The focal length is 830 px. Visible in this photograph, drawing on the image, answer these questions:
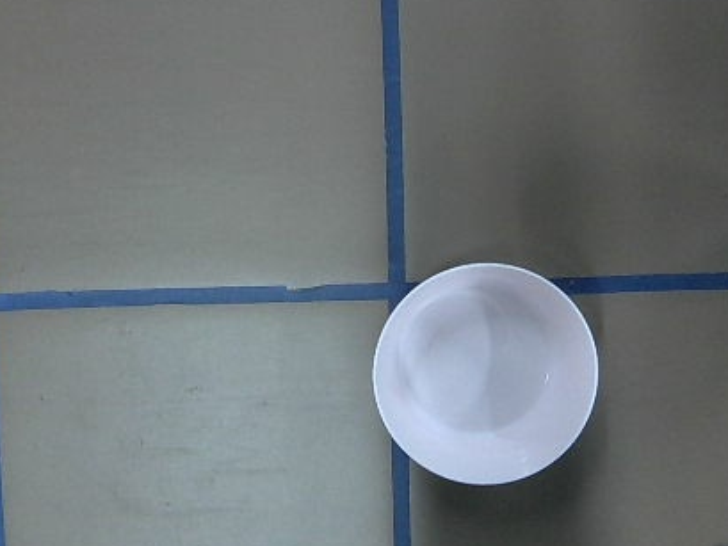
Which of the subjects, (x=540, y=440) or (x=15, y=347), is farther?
(x=15, y=347)

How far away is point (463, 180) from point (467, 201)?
12mm

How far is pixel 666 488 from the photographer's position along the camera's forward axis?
48.9 centimetres

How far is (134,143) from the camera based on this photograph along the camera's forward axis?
476 millimetres

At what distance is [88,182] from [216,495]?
0.197m

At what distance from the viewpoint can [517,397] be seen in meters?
0.480

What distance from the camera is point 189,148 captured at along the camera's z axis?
1.560 ft

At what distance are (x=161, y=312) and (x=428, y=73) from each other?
0.205 metres

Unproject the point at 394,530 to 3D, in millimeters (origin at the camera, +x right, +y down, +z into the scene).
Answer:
(18, 154, 496)

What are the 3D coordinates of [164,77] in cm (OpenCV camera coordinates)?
(-11.2, -11.0, 47.1)

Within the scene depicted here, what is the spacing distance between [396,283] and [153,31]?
196 mm

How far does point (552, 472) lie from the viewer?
49.0 centimetres

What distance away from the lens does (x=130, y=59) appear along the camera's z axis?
47.0 cm

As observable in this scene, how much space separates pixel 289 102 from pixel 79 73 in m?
0.118

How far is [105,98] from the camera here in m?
0.474

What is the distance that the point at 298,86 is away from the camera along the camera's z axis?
46.9 centimetres

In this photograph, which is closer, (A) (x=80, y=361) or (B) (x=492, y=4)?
(B) (x=492, y=4)

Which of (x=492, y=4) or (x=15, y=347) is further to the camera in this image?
(x=15, y=347)

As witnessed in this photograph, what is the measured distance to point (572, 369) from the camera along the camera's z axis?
45.7 centimetres

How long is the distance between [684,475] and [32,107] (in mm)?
433

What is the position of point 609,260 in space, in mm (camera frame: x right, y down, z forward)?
(142, -7, 475)
